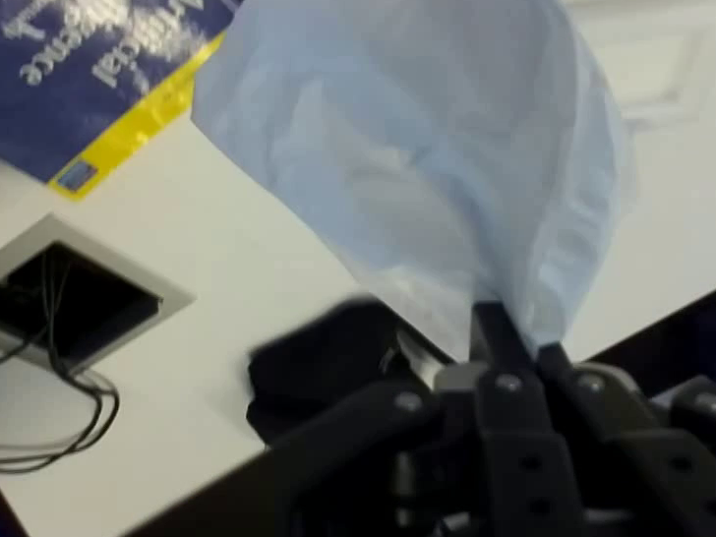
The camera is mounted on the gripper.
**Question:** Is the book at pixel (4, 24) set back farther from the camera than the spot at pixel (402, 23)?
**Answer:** Yes.

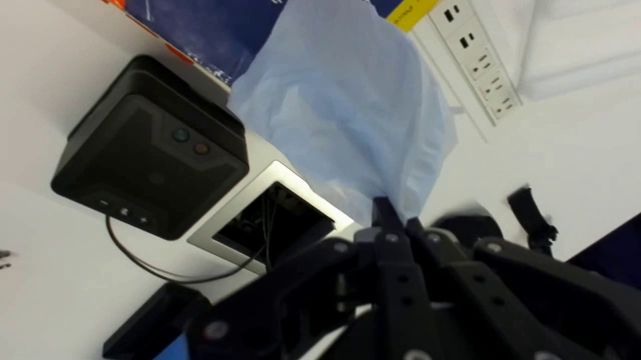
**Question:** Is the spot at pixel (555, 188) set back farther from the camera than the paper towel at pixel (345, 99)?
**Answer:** Yes.

